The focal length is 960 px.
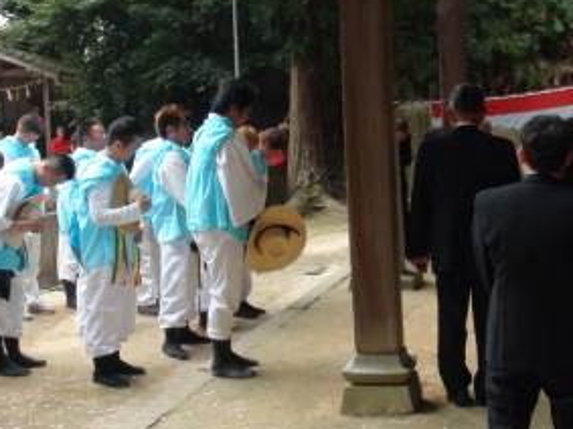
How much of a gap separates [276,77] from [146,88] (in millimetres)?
2922

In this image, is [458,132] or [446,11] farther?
[446,11]

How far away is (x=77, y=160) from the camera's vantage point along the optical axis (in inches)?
360

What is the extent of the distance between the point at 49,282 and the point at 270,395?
6482 millimetres

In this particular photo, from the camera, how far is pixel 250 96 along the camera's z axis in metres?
6.83

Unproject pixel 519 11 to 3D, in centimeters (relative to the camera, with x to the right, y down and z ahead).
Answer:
(443, -387, 1797)

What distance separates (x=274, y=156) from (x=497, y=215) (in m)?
6.73

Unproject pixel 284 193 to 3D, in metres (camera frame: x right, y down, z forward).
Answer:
(-0.03, -0.44, 19.55)

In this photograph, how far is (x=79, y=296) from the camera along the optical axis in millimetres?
6909

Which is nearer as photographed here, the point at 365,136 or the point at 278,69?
the point at 365,136

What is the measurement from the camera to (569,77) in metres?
18.1

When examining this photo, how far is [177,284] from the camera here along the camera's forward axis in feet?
25.3

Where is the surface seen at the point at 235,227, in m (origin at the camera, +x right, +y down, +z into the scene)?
(-0.35, 0.09, 6.78)

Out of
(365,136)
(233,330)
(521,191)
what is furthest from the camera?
(233,330)

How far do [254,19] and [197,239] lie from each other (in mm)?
12138

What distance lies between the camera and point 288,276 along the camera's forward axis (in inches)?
449

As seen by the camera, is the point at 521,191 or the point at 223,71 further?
the point at 223,71

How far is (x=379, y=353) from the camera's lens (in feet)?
17.7

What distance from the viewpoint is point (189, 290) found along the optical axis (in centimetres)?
773

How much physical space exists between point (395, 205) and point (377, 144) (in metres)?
0.35

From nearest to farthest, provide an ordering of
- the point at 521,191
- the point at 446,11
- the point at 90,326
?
1. the point at 521,191
2. the point at 90,326
3. the point at 446,11

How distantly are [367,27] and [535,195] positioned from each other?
1963 millimetres

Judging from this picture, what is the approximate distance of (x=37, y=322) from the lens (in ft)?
31.4
